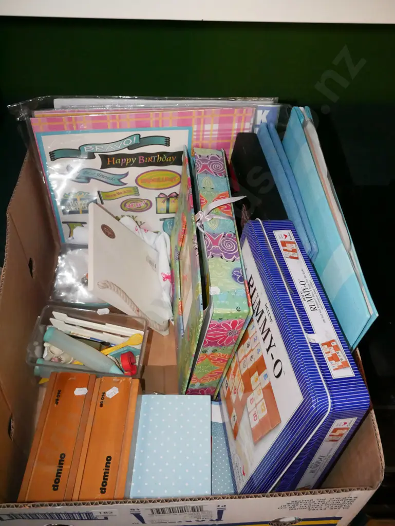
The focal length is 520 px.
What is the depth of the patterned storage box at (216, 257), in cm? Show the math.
Opposite edges: (221, 150), (213, 396)
Physical size ≈ 35.8 cm
Size in pixels = √((221 - 213)² + (396 - 150)²) = 246 px
Distance from the camera = focal length · physical size / size in pixels = 520 · 35.8 / 246 = 75.7 cm
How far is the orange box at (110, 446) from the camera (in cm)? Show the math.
Opposite edges: (115, 377), (98, 500)
Physical size ≈ 16.6 cm
Size in pixels = √((115 - 98)² + (500 - 377)²) = 124 px
Distance from the camera = focal length · physical size / size in pixels = 520 · 16.6 / 124 = 69.6 cm
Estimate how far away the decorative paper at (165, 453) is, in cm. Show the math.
Opposite edges: (169, 395), (169, 497)
Physical size ≈ 14.4 cm
Size in pixels = 497 - 395 = 102 px
Distance from the camera = focal length · physical size / size in pixels = 520 · 14.4 / 102 = 73.4 cm
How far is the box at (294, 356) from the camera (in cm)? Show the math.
Opposite edges: (259, 219), (301, 490)
Physical size ≈ 34.8 cm
Size in pixels = √((301 - 259)² + (490 - 219)²) = 274 px
Distance from the camera = focal length · physical size / size in pixels = 520 · 34.8 / 274 = 66.0 cm
